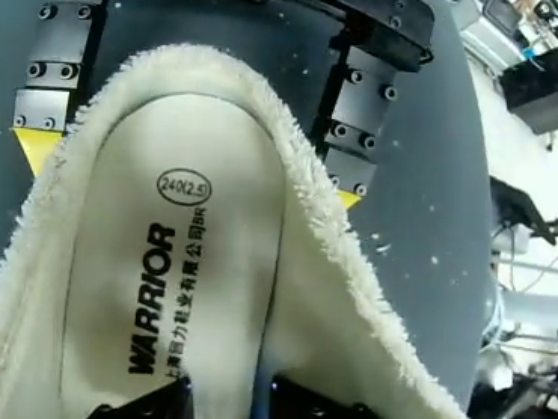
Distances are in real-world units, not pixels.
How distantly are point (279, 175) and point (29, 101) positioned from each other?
88 millimetres

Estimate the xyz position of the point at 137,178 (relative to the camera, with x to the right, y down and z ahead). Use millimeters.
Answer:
(-45, -11, 97)

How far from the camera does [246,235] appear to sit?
10.5 cm

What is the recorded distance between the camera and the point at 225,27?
143 millimetres

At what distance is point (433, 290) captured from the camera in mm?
165

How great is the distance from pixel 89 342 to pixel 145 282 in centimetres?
2.9

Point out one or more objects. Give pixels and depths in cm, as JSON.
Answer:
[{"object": "pale insole", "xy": [180, 246], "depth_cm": 10.0}]

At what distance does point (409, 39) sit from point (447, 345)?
16.8 centimetres

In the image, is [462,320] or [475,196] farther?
[475,196]

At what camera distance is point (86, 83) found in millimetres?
86

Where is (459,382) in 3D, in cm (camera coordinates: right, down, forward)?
(12.9, 10.7, 16.9)

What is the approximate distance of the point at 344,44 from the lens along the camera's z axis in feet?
0.33

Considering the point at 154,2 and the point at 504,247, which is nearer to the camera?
the point at 154,2

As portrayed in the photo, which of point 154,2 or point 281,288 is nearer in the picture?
point 281,288

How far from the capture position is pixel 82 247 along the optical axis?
3.58 inches

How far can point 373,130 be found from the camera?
110 mm

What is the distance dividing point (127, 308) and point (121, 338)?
1.1cm

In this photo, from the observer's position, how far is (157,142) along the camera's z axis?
99 mm
